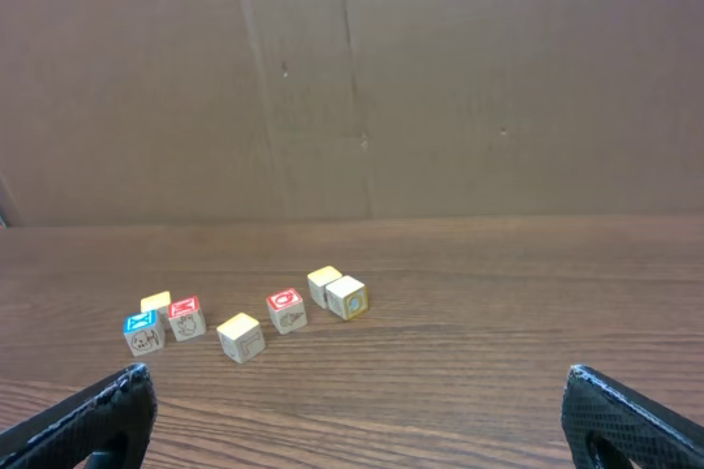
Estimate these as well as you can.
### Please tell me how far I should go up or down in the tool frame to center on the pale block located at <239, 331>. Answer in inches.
Go 6.9 inches down.

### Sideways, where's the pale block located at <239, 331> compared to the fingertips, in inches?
My estimate is 4.3 inches to the left.

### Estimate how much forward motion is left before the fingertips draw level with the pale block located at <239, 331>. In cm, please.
24.5 centimeters in the pointing direction.

